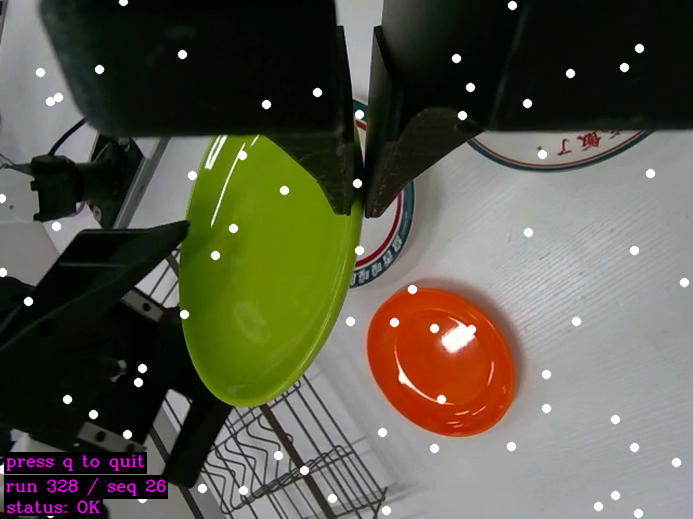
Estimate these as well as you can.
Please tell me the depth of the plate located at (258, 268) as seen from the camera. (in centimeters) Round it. About 21 centimetres.
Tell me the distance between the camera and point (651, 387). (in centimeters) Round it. About 32 centimetres.
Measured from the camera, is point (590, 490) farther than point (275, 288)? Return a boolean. True
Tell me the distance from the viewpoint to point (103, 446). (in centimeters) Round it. About 23 centimetres.
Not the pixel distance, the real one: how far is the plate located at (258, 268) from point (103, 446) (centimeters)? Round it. About 14 centimetres.
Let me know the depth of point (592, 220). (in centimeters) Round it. About 32 centimetres.
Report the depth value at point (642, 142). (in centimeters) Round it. About 29 centimetres.
